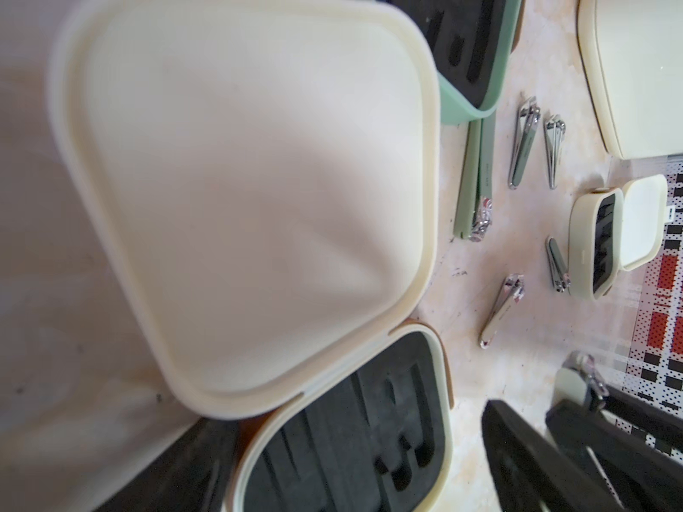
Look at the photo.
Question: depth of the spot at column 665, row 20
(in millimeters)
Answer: 200 mm.

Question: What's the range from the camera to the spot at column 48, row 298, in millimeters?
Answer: 78 mm.

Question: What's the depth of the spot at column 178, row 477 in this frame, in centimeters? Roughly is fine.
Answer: 7 cm.

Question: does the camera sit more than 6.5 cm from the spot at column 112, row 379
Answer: Yes.

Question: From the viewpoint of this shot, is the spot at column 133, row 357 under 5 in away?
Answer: Yes.

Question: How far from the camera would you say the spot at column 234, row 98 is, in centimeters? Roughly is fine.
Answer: 7 cm.

